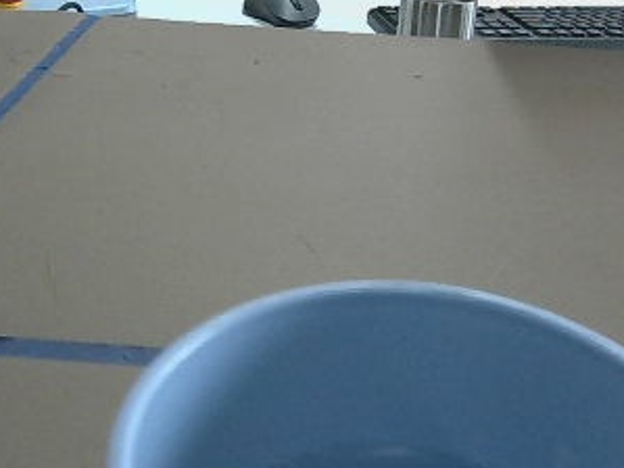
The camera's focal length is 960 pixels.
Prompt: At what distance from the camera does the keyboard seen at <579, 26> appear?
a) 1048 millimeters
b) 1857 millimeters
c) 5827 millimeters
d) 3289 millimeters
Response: a) 1048 millimeters

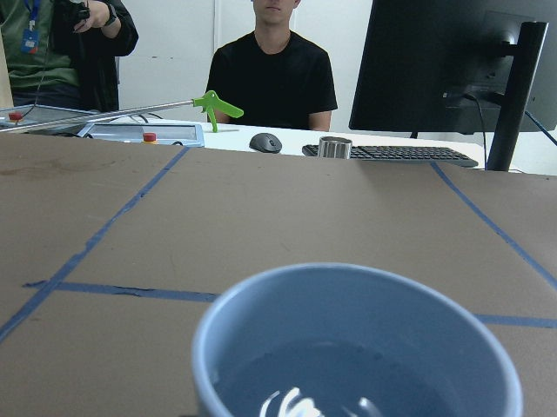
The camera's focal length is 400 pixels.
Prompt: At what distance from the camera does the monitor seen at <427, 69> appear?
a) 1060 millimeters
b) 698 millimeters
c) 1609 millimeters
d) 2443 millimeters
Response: b) 698 millimeters

